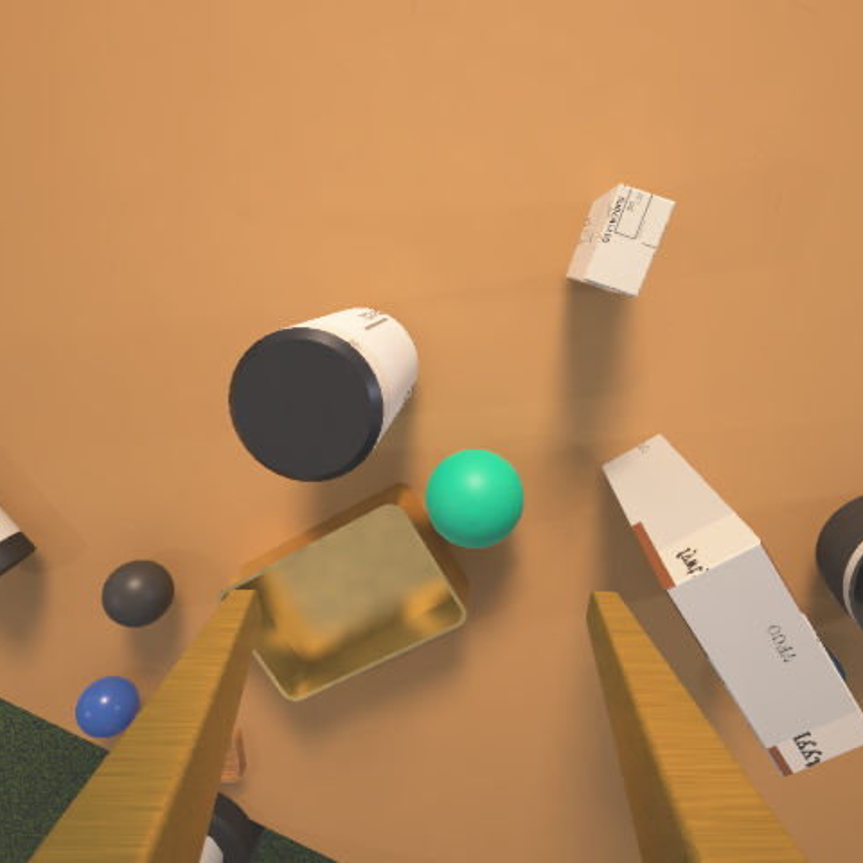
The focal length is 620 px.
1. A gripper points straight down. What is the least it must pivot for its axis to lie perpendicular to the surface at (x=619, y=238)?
0 deg
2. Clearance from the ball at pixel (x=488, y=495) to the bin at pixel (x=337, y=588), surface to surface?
9 millimeters
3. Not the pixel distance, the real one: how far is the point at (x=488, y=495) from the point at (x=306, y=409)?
118 millimeters
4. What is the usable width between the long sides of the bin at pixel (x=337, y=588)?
82 millimeters
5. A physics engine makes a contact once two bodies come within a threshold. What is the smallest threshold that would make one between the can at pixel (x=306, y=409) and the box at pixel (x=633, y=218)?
94 millimeters
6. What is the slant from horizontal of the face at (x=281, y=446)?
0 deg
